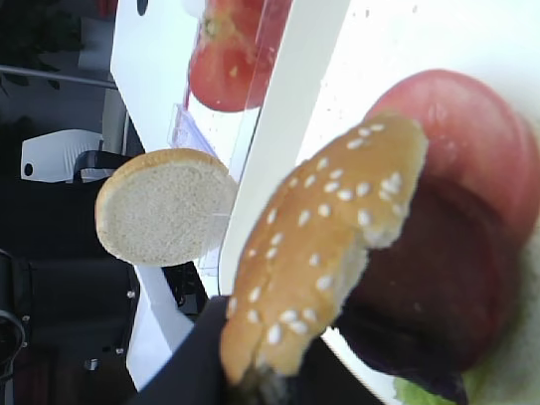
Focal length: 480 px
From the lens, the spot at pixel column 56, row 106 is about 3.043 meters away.
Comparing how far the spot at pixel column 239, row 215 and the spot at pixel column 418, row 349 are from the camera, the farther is the spot at pixel column 239, row 215.
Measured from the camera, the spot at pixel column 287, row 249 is 0.081 meters away.
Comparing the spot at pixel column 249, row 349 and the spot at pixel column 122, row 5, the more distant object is the spot at pixel column 122, row 5.
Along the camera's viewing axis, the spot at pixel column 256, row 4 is 0.234 meters out.
